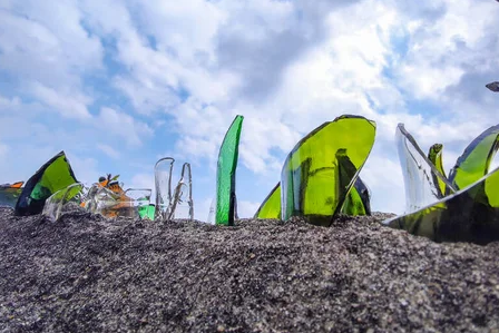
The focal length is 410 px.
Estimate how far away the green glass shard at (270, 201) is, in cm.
32.9
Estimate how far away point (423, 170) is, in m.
0.232
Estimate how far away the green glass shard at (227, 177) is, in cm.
29.6
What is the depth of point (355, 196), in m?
0.281
